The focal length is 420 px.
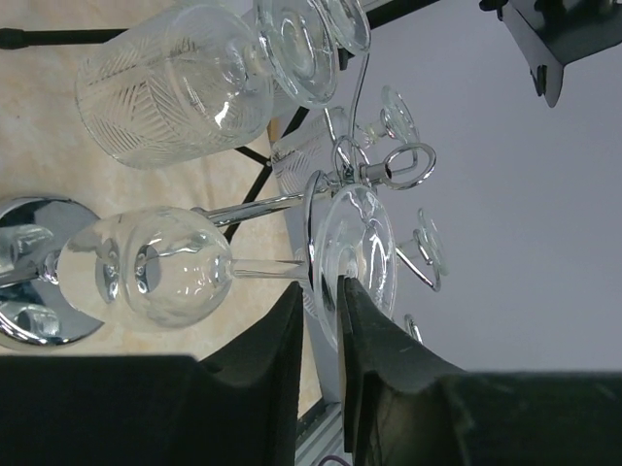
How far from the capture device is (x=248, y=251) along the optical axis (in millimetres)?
694

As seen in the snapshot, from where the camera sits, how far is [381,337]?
0.09 meters

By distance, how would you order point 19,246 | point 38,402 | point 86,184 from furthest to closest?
point 86,184
point 19,246
point 38,402

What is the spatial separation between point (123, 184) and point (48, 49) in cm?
15.8

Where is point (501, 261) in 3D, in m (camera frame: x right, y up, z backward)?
(0.329, -0.050, -0.714)

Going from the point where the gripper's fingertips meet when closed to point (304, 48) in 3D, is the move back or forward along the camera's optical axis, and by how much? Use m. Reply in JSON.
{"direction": "forward", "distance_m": 0.036}

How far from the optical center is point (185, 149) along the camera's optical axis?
20.7cm

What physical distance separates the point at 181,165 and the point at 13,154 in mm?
220

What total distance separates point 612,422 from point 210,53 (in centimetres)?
18.5

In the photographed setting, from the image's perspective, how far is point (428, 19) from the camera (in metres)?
0.75

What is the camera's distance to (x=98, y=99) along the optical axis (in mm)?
194

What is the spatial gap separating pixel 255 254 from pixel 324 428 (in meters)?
0.35

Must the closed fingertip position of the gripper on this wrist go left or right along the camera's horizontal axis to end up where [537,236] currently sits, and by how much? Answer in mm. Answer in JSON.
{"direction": "right", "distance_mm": 374}

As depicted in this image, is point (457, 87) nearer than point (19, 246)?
No

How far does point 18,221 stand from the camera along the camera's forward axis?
0.37 m

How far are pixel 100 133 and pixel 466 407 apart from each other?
21.4 cm

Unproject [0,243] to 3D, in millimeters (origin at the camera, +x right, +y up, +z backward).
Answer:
(-260, -9, -356)

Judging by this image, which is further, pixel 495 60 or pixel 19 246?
pixel 495 60

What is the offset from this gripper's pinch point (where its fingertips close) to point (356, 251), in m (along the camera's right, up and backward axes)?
(0.013, 0.012, -0.016)

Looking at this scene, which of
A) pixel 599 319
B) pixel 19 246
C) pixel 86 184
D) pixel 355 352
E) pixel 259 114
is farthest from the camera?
pixel 599 319

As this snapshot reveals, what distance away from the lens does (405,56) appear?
0.77 metres

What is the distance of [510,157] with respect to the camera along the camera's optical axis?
0.70 m

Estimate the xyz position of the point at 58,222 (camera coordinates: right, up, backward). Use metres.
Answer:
(-0.239, 0.010, -0.403)

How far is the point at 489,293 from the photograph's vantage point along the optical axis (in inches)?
28.57

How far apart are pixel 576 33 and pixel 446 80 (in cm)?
48.9

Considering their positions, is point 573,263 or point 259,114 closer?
point 259,114

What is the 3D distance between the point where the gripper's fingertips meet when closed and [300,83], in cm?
9.3
